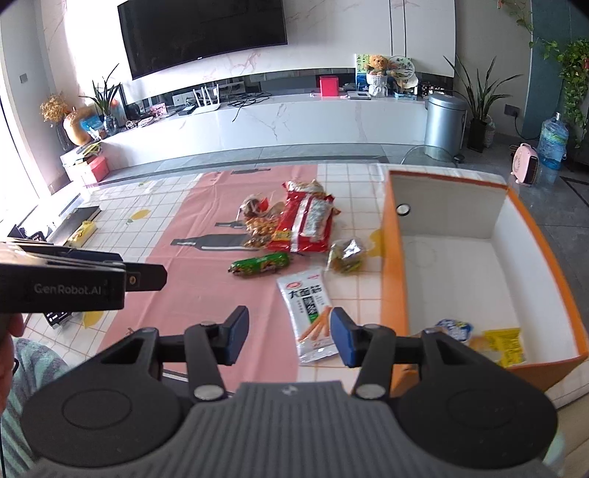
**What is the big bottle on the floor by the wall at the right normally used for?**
It is normally used for storing and supplying drinking water.

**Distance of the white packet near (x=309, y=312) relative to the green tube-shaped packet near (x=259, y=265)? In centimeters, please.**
around 10.5 cm

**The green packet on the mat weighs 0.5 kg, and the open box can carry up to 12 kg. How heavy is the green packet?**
0.5 kg

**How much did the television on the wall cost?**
The photo doesn't show what the television cost, so I can't tell.

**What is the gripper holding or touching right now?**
Nothing

